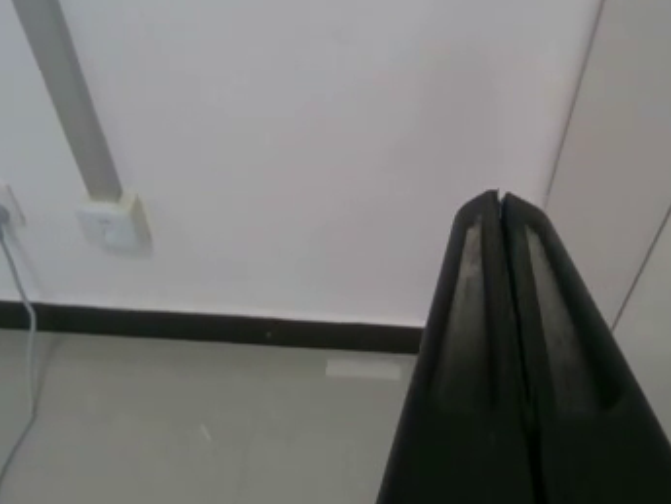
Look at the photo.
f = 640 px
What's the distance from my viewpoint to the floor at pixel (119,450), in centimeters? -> 80.7
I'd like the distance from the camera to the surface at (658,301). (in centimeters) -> 38.8
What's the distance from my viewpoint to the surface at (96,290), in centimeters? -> 84.5
